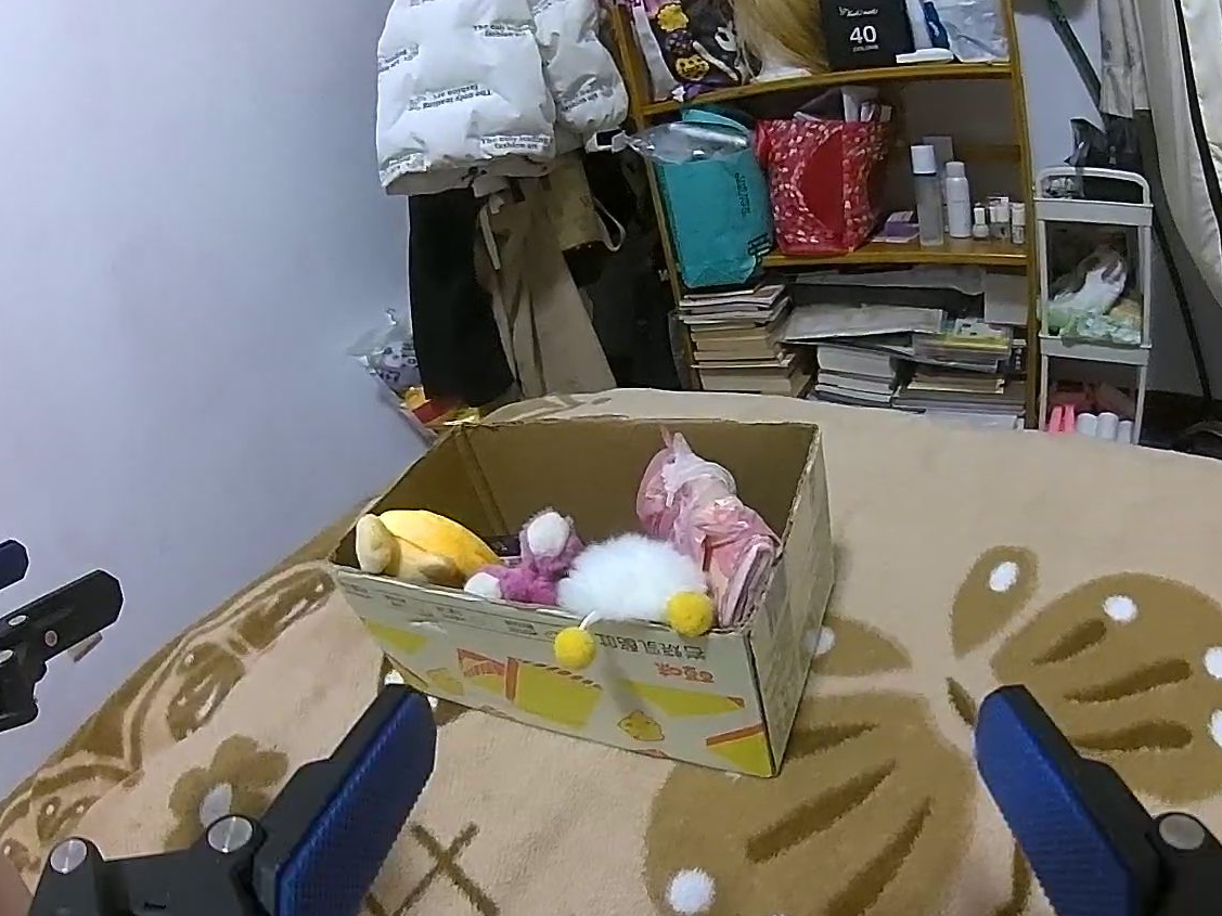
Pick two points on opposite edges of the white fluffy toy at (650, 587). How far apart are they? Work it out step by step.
Physical span ≈ 5.5 cm
Edges: (567, 612), (702, 573)
Span in pixels = √((702 − 567)² + (612 − 573)²) = 141 px
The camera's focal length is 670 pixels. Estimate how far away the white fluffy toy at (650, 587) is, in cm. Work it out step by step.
Distance from the camera = focal length × physical span / span in pixels = 670 × 5.5 / 141 = 26.1 cm
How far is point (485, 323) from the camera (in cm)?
121.8
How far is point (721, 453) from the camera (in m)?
0.364
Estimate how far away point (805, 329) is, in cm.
120.7
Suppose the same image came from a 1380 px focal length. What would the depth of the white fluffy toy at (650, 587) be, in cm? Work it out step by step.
Distance from the camera = focal length × physical span / span in pixels = 1380 × 5.5 / 141 = 53.8 cm
